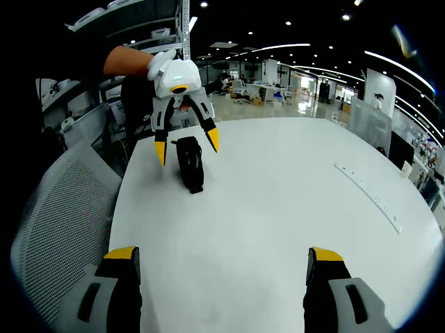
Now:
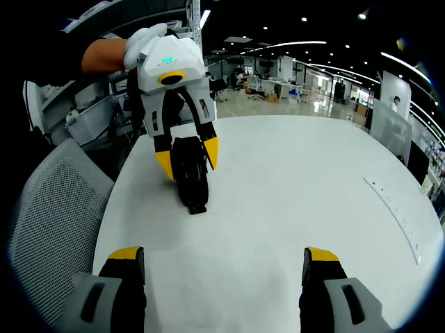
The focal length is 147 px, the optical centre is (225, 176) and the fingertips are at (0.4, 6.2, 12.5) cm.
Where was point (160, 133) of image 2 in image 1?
[161, 128]
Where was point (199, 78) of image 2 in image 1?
[198, 89]
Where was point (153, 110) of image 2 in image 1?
[159, 111]
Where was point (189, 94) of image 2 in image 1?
[192, 99]
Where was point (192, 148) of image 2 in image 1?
[191, 144]
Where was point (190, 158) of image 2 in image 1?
[191, 151]
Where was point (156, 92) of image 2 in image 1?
[166, 98]
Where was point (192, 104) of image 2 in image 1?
[195, 106]
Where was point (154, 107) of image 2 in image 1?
[160, 109]
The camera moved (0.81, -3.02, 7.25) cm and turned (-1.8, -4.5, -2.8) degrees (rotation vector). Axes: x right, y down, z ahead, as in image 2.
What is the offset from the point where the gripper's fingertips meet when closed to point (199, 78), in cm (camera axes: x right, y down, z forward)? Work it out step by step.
Match in image 1: (198, 89)
Lens distortion: large, but it has little effect on this depth
Without the rotation = (198, 89) rotated by (1.8, 4.5, 2.8) degrees = (214, 83)
Parallax in x = 214 - 199 = 15 px
Pixels from centre = 214 - 225 = -11 px
Depth = (focal length × move right - pixels from centre × move ahead) / parallax = (147 × 0.81 - (-11) × 7.25) / 15 = (119.07 - (-79.75)) / 15 = 198.82 / 15 = 13.3 cm
Right of the camera ≈ -2.8 cm
Down from the camera ≈ -10.7 cm
Offset = (right, down, depth) - fingertips = (-2.8, -10.7, 13.3) - (0.4, 6.2, 12.5) = (-3.2, -16.9, 0.8) cm
Would closing now pinch that exact spot? no
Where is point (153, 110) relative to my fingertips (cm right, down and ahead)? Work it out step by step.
Match in image 1: (159, 111)
Lens distortion: too large to triangulate
Estimated depth ≈ 16.4 cm
Right of the camera ≈ -9.5 cm
Down from the camera ≈ -8.7 cm
Offset = (right, down, depth) - fingertips = (-9.5, -8.7, 16.4) - (0.4, 6.2, 12.5) = (-9.9, -14.9, 3.9) cm
Would closing now pinch that exact spot? no
